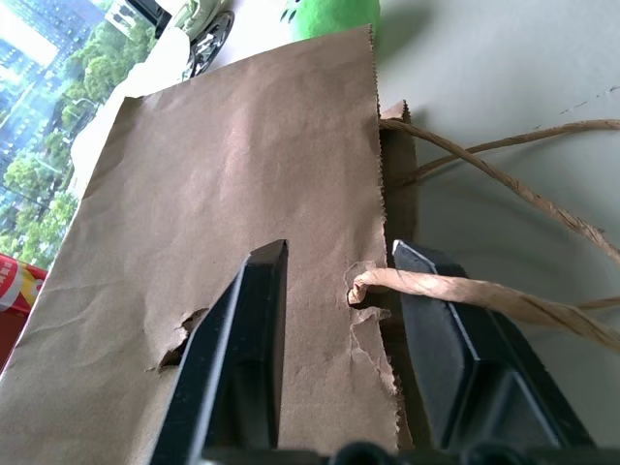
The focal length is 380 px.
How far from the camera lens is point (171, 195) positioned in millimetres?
172

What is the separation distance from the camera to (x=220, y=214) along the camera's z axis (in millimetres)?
168

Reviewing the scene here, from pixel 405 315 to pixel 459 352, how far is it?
3.6cm

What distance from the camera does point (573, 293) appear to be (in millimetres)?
116

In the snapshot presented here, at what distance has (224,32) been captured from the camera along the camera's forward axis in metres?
0.494

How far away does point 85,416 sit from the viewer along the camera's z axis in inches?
4.92

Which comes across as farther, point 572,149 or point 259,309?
point 572,149

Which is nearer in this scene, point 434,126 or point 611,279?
point 611,279

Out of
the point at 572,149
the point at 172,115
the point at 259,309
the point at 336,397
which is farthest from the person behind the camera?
the point at 172,115

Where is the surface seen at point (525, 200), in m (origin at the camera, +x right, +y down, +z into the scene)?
(0.079, -0.013, 0.138)

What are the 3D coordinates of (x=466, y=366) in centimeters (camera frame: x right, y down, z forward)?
(2.6, 2.2, 6.4)

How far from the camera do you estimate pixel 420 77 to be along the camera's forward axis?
8.46 inches

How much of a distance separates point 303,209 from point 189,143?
0.074 metres

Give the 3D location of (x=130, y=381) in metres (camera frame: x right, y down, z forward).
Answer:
(-0.064, 0.052, 0.135)

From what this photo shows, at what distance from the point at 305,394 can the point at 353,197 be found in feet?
0.232

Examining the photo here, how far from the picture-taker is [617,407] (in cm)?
9.4

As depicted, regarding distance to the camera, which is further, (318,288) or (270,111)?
(270,111)

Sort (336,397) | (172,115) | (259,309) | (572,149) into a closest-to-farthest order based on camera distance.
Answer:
(259,309) → (336,397) → (572,149) → (172,115)

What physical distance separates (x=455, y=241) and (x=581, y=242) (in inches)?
1.62

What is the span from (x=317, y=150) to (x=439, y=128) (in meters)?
0.066

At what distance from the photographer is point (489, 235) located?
14.2 centimetres

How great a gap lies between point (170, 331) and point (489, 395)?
0.380ft

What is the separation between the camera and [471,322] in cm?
6.8
